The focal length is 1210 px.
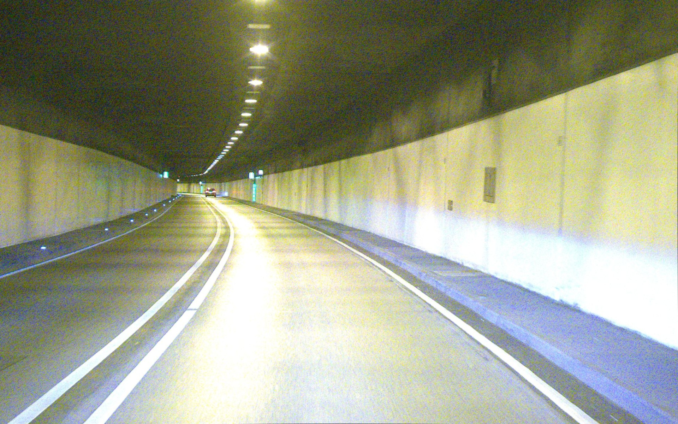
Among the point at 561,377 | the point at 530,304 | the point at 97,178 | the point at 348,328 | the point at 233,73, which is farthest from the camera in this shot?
the point at 97,178

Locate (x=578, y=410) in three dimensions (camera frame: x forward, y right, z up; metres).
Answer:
(8.67, 1.73, -1.44)

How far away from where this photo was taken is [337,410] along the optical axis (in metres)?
8.35

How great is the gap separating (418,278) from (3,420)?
46.0ft

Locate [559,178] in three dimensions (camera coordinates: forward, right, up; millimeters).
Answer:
(15719, 2901, 370)

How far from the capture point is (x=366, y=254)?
28805 millimetres

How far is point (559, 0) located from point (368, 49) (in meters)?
12.8

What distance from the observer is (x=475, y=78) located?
76.5 ft

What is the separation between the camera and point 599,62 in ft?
45.9

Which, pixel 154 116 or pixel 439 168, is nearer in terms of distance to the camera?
pixel 439 168

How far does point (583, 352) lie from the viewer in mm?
10690

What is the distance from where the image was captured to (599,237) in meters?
13.6

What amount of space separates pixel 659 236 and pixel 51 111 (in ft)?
75.8

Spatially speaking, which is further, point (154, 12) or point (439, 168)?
point (439, 168)

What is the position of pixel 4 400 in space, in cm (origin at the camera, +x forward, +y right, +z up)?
(844, -232, -134)

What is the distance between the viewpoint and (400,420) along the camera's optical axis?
320 inches

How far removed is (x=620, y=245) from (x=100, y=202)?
31992 mm

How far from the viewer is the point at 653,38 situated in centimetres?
1181

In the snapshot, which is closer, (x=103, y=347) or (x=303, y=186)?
(x=103, y=347)

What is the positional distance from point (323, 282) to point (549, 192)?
5089mm

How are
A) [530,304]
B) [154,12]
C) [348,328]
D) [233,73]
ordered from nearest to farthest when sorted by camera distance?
[348,328], [530,304], [154,12], [233,73]

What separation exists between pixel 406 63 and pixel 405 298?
15243mm

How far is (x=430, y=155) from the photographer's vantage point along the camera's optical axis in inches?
1142
